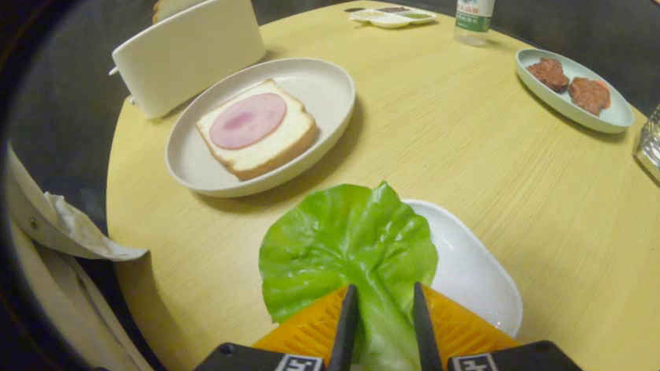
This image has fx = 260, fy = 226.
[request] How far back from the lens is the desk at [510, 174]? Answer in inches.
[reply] 7.4 in.
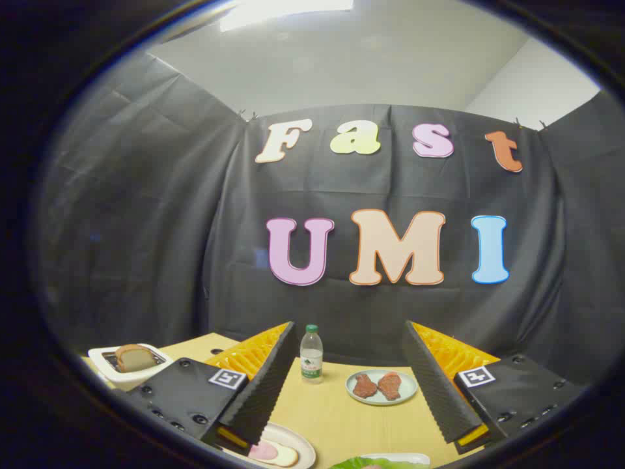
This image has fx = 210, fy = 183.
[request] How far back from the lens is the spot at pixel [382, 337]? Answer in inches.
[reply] 27.8 in.
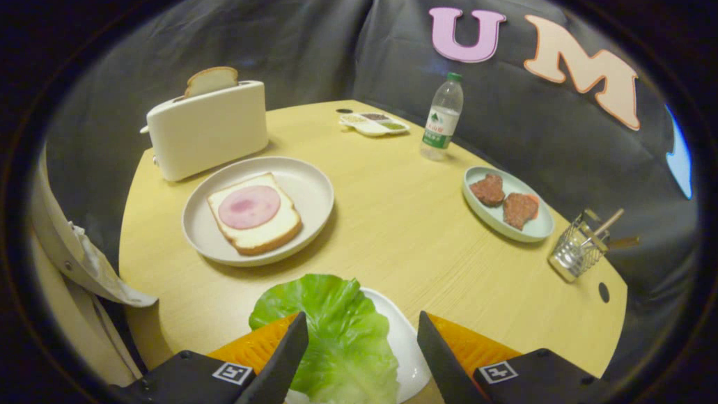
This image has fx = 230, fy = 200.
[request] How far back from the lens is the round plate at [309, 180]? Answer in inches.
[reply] 13.5 in.
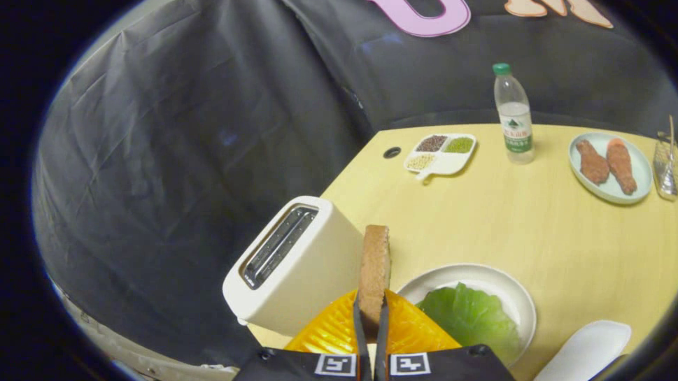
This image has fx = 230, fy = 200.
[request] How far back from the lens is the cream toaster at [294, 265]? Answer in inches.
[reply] 10.0 in.
